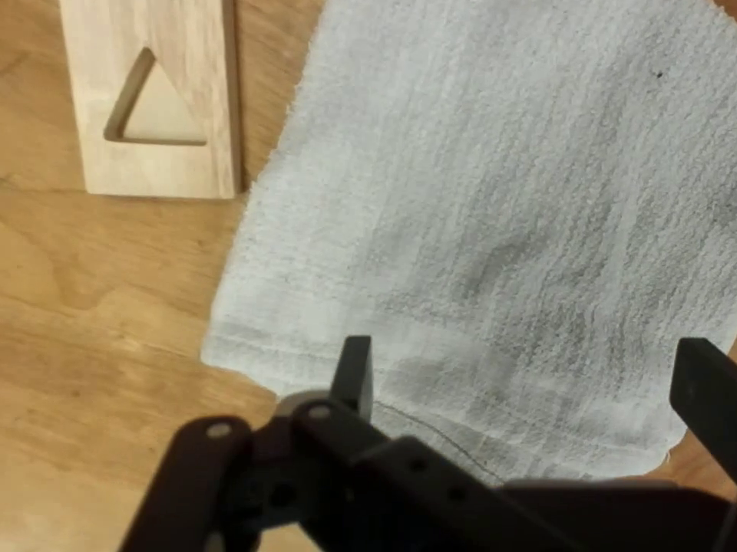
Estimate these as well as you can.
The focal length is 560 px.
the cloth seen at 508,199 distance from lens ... 21 centimetres
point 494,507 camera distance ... 8 centimetres
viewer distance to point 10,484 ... 28 centimetres
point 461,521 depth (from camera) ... 8 centimetres
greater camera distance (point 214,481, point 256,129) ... Point 256,129
